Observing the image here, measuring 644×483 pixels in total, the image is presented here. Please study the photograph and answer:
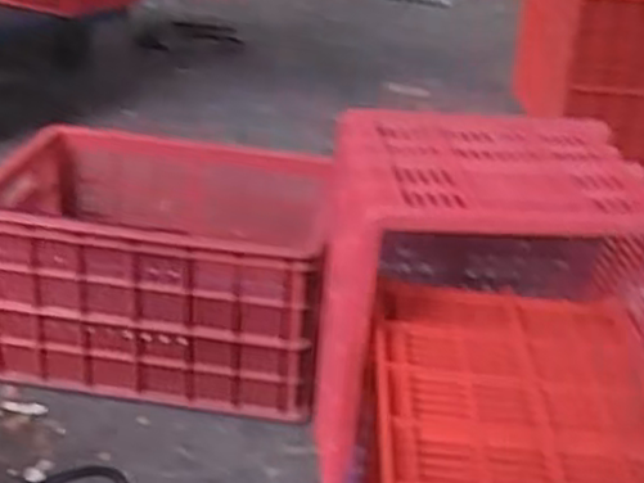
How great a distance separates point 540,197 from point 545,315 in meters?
0.148

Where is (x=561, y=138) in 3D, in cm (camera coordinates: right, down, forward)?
(25.6, -11.1, 98.3)

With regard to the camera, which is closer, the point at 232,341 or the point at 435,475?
the point at 435,475

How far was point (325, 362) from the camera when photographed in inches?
47.27

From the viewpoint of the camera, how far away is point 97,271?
3.973ft

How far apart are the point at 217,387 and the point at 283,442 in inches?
4.58

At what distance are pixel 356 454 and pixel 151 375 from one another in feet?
1.486

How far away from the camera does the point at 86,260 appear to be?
120.6cm

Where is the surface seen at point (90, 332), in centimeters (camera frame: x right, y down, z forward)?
(-30.7, 12.0, 126.2)

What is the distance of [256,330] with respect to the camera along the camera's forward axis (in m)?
1.209

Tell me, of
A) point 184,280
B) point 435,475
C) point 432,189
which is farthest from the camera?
point 184,280

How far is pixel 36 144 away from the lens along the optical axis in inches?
58.63

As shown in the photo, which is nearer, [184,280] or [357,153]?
[357,153]

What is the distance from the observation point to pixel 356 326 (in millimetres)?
915

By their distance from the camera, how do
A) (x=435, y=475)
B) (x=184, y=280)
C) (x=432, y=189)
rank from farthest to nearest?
(x=184, y=280) > (x=432, y=189) > (x=435, y=475)

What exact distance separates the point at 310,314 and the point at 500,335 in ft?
1.171

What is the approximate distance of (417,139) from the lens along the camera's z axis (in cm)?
96.3

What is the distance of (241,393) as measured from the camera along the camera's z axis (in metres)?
1.265

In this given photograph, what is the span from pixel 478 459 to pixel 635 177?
330 millimetres

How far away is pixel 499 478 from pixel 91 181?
966 millimetres

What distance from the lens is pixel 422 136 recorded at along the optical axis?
3.184 feet

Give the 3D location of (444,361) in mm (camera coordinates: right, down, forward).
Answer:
(110, 107, 832)
